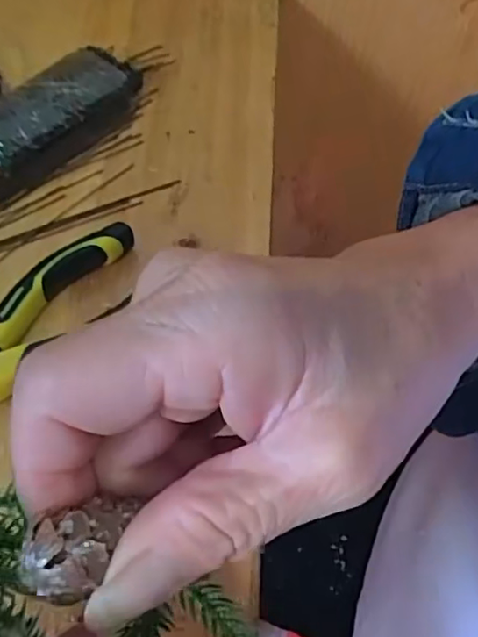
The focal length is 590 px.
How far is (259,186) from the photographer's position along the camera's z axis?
1.065 feet

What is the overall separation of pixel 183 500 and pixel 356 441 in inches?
1.55

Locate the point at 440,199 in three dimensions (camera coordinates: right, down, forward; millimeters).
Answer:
(79, -46, 238)

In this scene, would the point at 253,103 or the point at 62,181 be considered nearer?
the point at 62,181

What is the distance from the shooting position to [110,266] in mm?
288

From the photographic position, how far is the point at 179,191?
32.2 centimetres

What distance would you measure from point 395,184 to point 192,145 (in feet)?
0.99

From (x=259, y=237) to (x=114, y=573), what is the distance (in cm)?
21.7

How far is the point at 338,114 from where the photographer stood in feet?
1.71

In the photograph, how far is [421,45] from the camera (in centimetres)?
46.6

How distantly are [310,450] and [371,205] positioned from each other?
521mm

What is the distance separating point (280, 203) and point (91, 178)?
12.80 inches

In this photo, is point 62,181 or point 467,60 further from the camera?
point 467,60

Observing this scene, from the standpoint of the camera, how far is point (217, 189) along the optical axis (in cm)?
32.5

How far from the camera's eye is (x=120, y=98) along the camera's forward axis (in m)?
0.35

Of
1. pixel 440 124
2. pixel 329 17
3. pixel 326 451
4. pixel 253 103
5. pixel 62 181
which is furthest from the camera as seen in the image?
pixel 329 17

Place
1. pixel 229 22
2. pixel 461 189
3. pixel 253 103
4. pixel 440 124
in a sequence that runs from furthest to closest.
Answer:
pixel 229 22, pixel 253 103, pixel 440 124, pixel 461 189

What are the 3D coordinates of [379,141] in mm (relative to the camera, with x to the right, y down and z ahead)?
(124, -154, 542)

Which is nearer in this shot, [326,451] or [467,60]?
[326,451]

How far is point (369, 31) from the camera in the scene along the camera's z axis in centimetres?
46.1

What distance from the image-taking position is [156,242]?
0.992 ft

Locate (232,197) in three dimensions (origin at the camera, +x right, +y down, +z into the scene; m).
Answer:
(-0.003, -0.063, 0.321)

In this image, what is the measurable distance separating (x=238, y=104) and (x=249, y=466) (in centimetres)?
28.5
